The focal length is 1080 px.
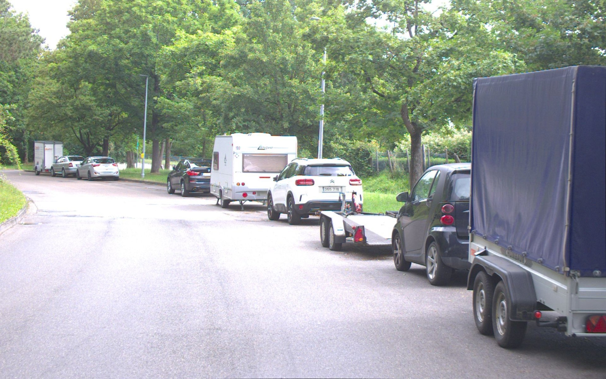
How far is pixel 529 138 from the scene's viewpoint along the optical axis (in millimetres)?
9291

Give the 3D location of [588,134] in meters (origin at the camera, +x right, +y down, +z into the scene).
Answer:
(2.10, -0.37, 7.88)

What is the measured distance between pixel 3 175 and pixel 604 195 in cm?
3383

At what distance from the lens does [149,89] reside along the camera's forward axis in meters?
68.5

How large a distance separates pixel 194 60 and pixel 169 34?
35.7 ft

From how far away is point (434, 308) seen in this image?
11.8 meters

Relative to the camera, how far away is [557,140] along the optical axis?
27.9 feet

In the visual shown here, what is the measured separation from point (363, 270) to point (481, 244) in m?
5.04

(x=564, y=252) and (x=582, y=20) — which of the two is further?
(x=582, y=20)

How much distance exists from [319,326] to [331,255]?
26.3 ft

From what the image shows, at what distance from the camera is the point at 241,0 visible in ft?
220

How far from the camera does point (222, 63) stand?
51.8 meters

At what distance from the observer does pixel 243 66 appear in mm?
46350

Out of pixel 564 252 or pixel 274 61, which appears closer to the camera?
pixel 564 252

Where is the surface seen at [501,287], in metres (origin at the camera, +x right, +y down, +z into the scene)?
(1.78, 0.90, 9.64)

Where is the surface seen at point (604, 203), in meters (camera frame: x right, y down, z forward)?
(2.23, 0.13, 7.94)

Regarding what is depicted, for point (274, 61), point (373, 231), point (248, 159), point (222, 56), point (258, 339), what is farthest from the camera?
point (222, 56)

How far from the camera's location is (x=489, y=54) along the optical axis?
22787 millimetres

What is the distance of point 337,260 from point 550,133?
8.89 metres

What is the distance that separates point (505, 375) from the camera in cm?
814

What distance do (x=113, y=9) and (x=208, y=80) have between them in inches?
704

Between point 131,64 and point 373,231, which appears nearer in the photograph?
point 373,231

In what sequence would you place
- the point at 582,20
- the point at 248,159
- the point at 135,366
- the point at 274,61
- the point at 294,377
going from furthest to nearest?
the point at 274,61 → the point at 248,159 → the point at 582,20 → the point at 135,366 → the point at 294,377
